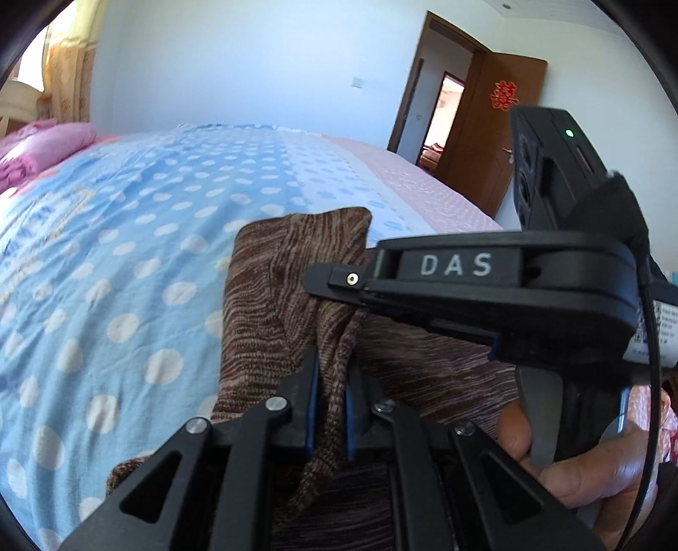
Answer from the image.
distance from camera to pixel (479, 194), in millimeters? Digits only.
2037
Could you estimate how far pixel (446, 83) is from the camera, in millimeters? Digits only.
2946
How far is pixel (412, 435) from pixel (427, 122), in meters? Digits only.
4.605
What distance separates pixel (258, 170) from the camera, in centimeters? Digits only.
44.8
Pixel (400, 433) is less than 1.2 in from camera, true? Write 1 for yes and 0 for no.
0
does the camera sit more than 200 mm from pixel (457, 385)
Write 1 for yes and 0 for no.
0
